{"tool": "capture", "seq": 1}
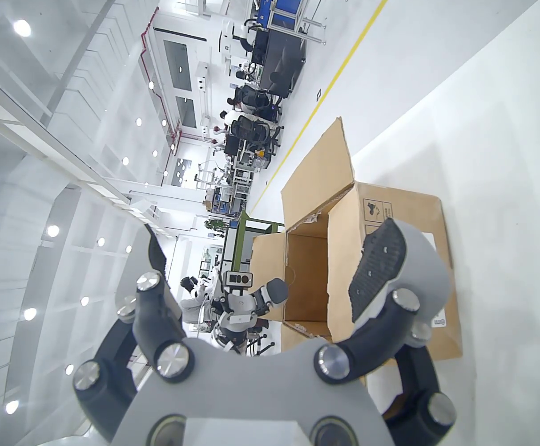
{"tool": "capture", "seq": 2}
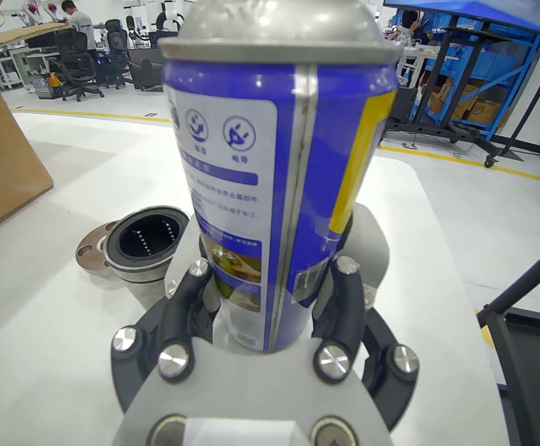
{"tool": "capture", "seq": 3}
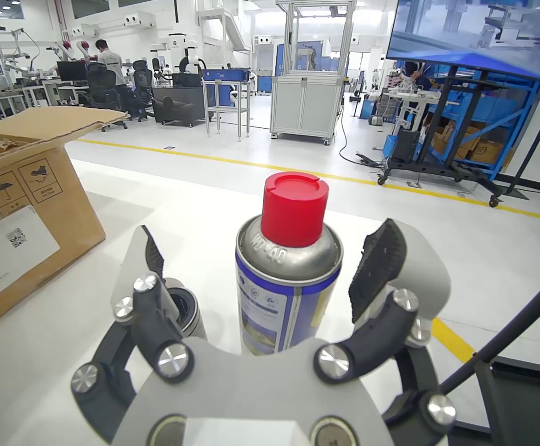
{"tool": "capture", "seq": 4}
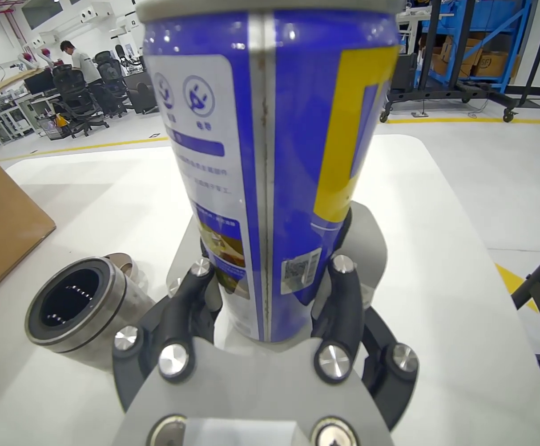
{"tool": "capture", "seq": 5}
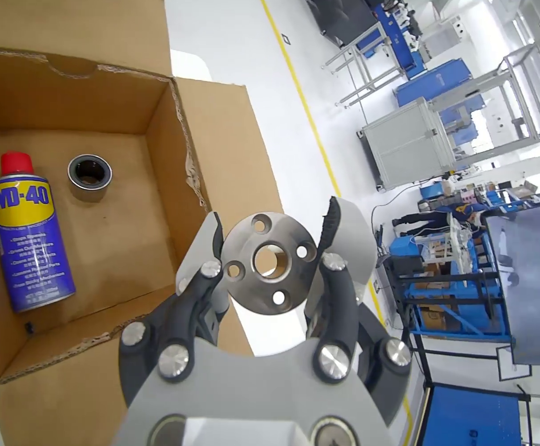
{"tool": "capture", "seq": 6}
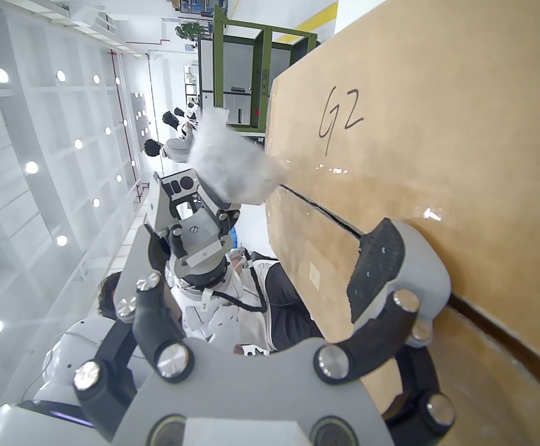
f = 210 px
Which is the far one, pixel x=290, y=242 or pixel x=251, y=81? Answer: pixel x=251, y=81
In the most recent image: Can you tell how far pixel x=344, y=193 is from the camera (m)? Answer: 0.152
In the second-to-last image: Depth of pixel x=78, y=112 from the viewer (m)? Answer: 0.281
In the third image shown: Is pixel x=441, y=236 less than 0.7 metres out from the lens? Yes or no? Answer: No
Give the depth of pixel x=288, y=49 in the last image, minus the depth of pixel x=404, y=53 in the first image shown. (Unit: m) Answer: 0.300
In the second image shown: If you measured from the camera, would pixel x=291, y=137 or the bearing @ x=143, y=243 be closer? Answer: pixel x=291, y=137
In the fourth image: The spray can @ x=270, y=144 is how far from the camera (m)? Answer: 0.053
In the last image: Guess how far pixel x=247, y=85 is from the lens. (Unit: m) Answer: 1.710
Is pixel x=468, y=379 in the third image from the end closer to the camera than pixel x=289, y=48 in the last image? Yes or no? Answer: Yes
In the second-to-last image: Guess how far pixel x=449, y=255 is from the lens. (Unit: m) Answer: 2.419
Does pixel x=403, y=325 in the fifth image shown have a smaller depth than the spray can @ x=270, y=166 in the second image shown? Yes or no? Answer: No
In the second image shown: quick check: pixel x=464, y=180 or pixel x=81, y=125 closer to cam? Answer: pixel x=81, y=125
